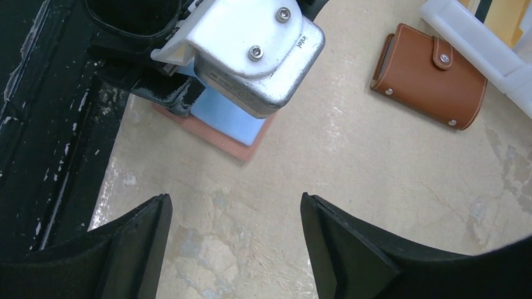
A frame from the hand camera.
### need width of the closed brown wallet
Options: 27 centimetres | 11 centimetres | 17 centimetres
11 centimetres

### How far into the scene is the closed brown wallet, counting from the camera?
Options: 52 centimetres | 30 centimetres | 91 centimetres
30 centimetres

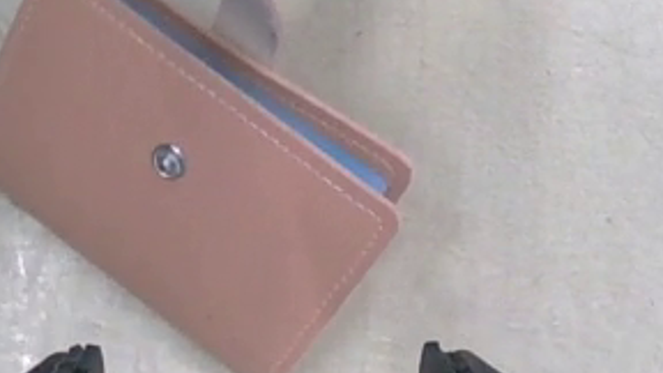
### need width of the holder
Options: 7 centimetres | 10 centimetres
7 centimetres

### How far into the scene is the holder, counting from the camera?
Options: 8 centimetres | 25 centimetres | 44 centimetres | 14 centimetres
25 centimetres

